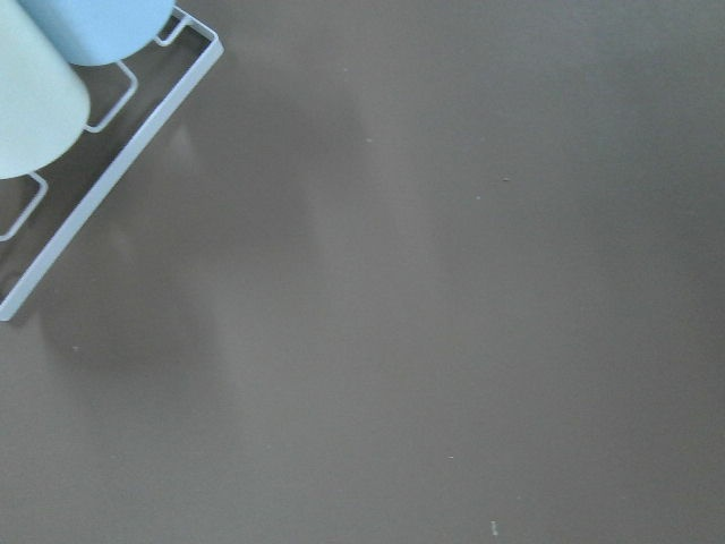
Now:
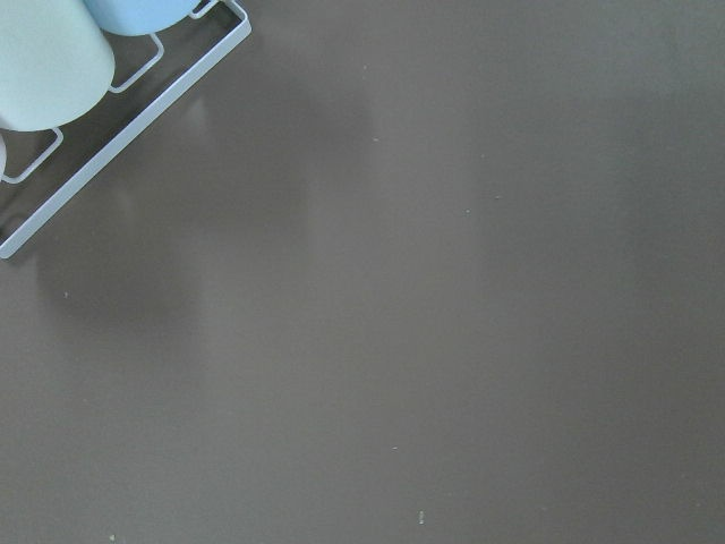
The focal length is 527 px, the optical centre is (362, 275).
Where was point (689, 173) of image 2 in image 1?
[691, 126]
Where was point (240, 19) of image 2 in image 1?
[210, 41]
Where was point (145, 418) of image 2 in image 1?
[175, 464]
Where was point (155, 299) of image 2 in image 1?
[167, 338]
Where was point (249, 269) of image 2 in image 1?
[260, 291]
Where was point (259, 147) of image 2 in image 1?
[251, 166]
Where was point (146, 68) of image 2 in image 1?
[122, 103]
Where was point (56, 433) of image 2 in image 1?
[84, 494]
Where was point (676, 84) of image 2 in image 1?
[663, 38]
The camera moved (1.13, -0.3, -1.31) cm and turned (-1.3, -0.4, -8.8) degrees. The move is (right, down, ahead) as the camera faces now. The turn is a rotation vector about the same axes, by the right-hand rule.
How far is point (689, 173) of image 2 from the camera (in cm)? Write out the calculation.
Match in image 1: (691, 126)
Lens distortion: small
Without the rotation = (691, 126) rotated by (1.3, 0.4, 8.8) degrees = (718, 165)
Parallax in x = 718 - 689 = 29 px
Pixels from centre = 718 - 362 = 356 px
Depth = (focal length * move right - pixels from centre * move ahead) / parallax = (527 * 1.13 - 356 * (-1.31)) / 29 = (595.51 - (-466.36)) / 29 = 1061.87 / 29 = 36.6 cm
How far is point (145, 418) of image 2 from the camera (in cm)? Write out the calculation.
Match in image 1: (175, 464)
Lens distortion: small
Without the rotation = (175, 464) rotated by (1.3, 0.4, 8.8) degrees = (155, 420)
Parallax in x = 155 - 145 = 10 px
Pixels from centre = 155 - 362 = -207 px
Depth = (focal length * move right - pixels from centre * move ahead) / parallax = (527 * 1.13 - (-207) * (-1.31)) / 10 = (595.51 - 271.17) / 10 = 324.34 / 10 = 32.4 cm
